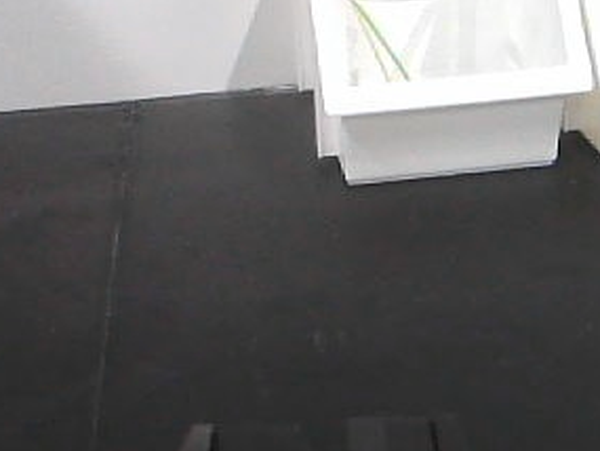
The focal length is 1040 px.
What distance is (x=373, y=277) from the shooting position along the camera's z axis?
0.528 meters

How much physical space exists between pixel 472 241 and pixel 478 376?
0.127 meters

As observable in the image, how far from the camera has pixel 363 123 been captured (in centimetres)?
61.0

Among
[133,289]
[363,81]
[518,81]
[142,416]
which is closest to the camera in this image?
[142,416]

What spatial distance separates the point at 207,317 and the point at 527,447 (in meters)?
0.175

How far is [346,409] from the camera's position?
0.427m

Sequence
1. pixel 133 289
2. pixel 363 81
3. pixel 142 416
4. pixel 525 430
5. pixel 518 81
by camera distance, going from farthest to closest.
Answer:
pixel 363 81
pixel 518 81
pixel 133 289
pixel 142 416
pixel 525 430

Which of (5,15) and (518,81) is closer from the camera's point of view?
(518,81)

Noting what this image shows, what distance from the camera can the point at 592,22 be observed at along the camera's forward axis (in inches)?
23.88

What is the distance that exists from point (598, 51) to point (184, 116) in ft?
1.007

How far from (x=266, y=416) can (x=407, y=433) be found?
0.324 meters

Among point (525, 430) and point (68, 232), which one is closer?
point (525, 430)

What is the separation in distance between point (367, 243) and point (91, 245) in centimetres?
15.5

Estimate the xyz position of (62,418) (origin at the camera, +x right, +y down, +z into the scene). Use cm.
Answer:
(-10.0, 8.1, 43.7)

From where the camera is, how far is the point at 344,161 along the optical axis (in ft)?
2.075

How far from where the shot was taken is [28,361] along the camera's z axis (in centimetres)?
47.9

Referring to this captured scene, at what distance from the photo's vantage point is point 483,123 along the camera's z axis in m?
0.618

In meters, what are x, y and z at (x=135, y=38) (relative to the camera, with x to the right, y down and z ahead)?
(-0.125, -0.143, 0.799)

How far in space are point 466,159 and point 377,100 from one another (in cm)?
7.7

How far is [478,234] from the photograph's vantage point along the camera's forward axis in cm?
56.1

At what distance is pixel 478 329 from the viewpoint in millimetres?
477

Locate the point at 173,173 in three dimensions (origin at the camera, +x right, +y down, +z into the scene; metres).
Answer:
(-0.081, -0.033, 0.670)

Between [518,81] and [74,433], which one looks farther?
[518,81]
